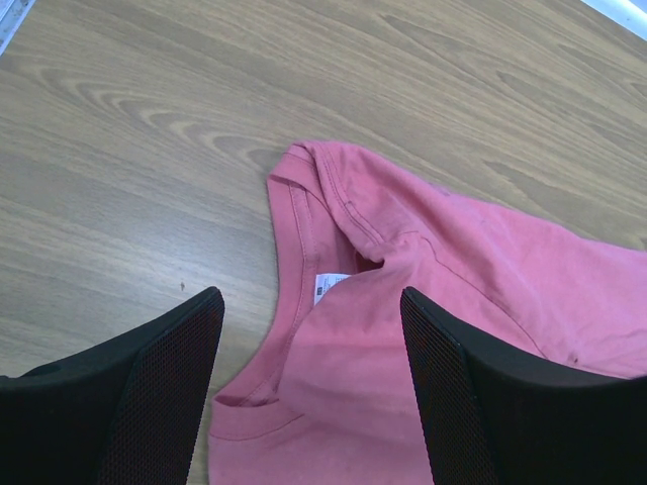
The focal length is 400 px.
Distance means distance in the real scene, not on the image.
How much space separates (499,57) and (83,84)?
356 millimetres

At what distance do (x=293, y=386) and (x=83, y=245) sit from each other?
16.3 centimetres

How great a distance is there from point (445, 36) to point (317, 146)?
18.5cm

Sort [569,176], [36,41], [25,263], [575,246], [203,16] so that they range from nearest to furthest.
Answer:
[25,263] → [36,41] → [203,16] → [575,246] → [569,176]

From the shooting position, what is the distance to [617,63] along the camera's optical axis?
422 mm

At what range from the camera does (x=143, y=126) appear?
272 mm

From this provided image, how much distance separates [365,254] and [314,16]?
20.5 cm

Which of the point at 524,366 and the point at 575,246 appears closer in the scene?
the point at 524,366

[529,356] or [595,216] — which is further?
[595,216]

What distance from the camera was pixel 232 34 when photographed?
302 millimetres

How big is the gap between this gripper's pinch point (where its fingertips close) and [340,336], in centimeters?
13.3

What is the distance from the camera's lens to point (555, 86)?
38.9cm

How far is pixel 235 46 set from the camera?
0.987 feet

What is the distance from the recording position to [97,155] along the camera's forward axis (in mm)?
261

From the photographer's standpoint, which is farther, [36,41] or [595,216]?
[595,216]

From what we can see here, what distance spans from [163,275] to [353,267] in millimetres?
130

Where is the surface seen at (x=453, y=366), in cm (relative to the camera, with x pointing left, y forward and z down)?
(-2.9, 9.0, 2.7)

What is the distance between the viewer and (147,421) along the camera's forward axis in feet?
0.29

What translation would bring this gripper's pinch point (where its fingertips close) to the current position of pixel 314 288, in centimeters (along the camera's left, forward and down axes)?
(0.2, 13.1, 1.2)

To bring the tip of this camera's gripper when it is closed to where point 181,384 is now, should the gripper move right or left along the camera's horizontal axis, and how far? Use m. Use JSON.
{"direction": "left", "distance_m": 0.034}

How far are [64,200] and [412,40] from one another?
30.6cm

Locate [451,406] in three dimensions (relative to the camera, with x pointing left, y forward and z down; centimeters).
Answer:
(-2.9, 9.3, 3.7)

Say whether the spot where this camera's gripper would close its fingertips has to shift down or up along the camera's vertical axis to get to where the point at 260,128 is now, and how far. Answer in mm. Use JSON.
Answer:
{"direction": "up", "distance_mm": 106}

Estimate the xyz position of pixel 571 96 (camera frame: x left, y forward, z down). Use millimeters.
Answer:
(-246, 394, -153)

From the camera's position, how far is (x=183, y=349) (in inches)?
4.32

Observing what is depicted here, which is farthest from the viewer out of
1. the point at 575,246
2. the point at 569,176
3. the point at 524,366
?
the point at 569,176

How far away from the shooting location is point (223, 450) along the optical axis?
0.25m
